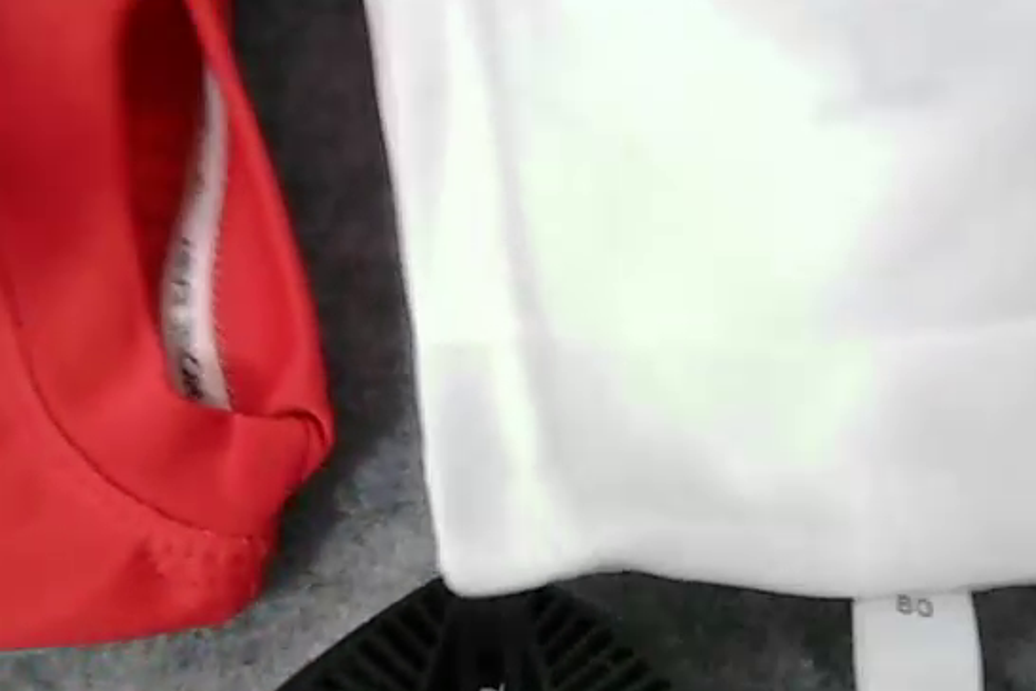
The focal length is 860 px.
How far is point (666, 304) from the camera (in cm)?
12.8
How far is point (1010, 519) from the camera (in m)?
0.12
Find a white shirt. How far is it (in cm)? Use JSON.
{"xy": [714, 319], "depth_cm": 12.6}
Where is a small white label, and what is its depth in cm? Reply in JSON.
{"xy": [917, 653], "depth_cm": 12.2}
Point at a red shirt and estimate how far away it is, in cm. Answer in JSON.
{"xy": [90, 359], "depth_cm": 13.4}
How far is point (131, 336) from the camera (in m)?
0.14
